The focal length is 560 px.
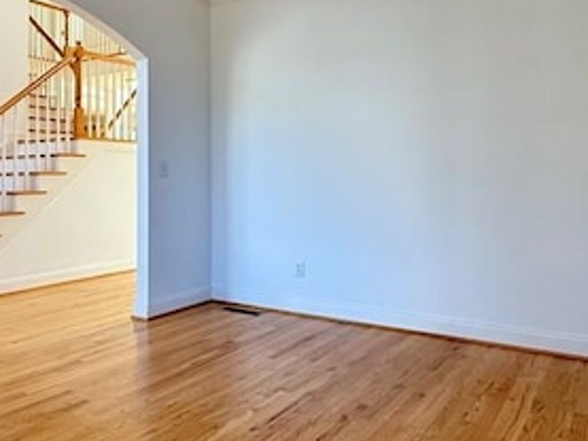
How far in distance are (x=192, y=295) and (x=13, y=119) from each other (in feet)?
11.9

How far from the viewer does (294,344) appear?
384 cm

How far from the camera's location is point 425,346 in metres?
3.78

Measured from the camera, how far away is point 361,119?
4140 millimetres

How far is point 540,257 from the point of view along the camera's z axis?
358 cm

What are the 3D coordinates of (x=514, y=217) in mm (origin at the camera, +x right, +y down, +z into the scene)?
(1396, -38, 3633)

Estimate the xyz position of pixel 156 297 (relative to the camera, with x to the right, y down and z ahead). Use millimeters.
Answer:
(-1094, 587, 4453)

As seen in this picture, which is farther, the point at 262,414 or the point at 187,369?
the point at 187,369

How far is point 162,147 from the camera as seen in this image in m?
4.42

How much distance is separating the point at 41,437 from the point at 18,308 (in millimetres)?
2693

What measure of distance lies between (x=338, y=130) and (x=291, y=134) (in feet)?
1.36

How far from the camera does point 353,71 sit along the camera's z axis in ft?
13.6

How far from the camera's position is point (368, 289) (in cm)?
425

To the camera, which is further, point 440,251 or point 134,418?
point 440,251

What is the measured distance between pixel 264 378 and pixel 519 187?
6.45ft

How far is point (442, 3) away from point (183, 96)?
2163 millimetres

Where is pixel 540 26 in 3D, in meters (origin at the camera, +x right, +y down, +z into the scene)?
(1.53, -1.22, 3.46)

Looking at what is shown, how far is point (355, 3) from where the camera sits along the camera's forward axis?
4096 mm

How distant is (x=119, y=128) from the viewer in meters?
7.02

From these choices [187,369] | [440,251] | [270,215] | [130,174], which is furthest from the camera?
[130,174]

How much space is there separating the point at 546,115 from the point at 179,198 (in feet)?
9.18

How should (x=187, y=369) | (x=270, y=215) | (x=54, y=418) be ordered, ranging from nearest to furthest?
(x=54, y=418), (x=187, y=369), (x=270, y=215)

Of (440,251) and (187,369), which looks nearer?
(187,369)
